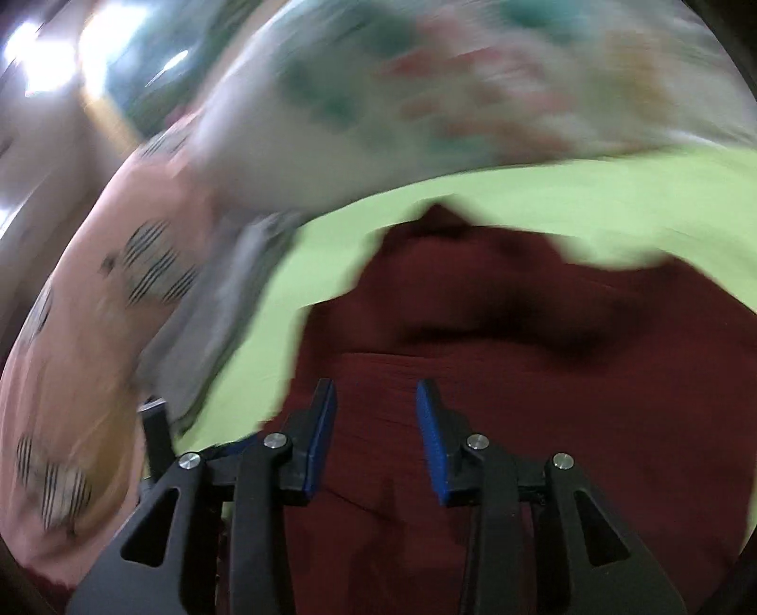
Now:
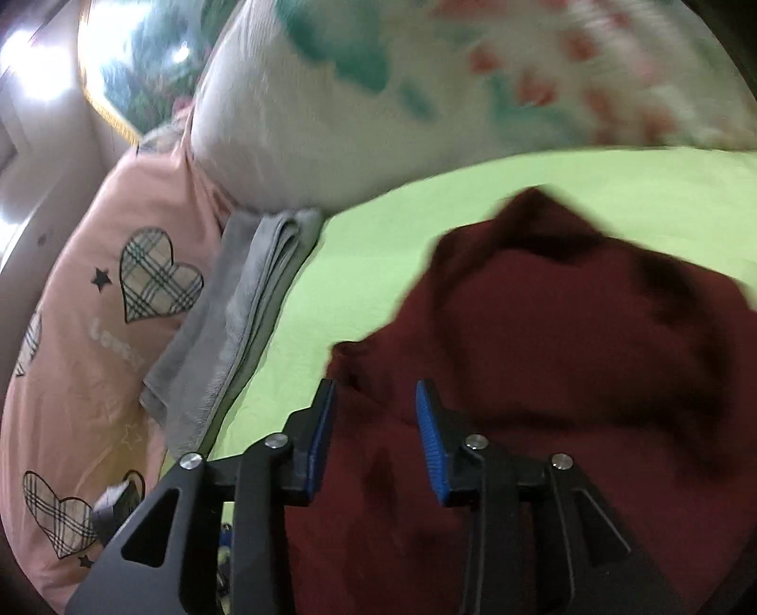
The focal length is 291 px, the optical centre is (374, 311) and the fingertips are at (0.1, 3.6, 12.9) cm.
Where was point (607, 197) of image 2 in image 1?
[500, 201]
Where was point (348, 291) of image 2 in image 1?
[318, 273]
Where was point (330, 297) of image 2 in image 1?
[304, 278]
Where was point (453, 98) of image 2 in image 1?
[401, 131]
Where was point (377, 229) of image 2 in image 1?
[344, 228]
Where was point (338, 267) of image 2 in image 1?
[312, 257]
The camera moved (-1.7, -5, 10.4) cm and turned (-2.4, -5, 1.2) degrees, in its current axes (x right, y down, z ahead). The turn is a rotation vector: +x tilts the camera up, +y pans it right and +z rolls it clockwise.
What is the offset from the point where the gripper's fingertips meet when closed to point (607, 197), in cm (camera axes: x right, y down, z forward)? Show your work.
Same point in image 1: (500, 201)
Lens distortion: too large to triangulate
Estimated depth ~ 15.4 cm
Right of the camera ~ 17.6 cm
Down from the camera ~ -8.7 cm
From the fingertips = (right, down, depth) - fingertips = (17.6, -8.7, 15.4) - (0.1, 3.6, 12.9) = (17.5, -12.3, 2.5) cm
Would closing now pinch that exact spot? no
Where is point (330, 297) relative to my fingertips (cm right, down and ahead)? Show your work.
Same point in image 1: (304, 278)
Lens distortion: small
Corrected for the turn = (304, 278) rotated by (2.4, 5, -1.2) degrees = (329, 267)
Parallax in y = 267 - 297 = -30 px
Pixels from centre = 267 - 311 = -44 px
Depth = (focal length * move down - pixels from centre * move ahead) / parallax = (291 * (-5) - (-44) * 10.4) / (-30) = (-1455 - (-457.6)) / (-30) = -997.4 / (-30) = 33.2 cm
Right of the camera = (x - centre x) * depth / focal length = (330 - 374) * 33.2 / 291 = -5.0 cm
Down from the camera = (y - centre y) * depth / focal length = (297 - 311) * 33.2 / 291 = -1.6 cm
From the fingertips = (right, down, depth) - fingertips = (-5.0, -1.6, 33.2) - (0.1, 3.6, 12.9) = (-5.1, -5.2, 20.3) cm
Would closing now pinch that exact spot? no
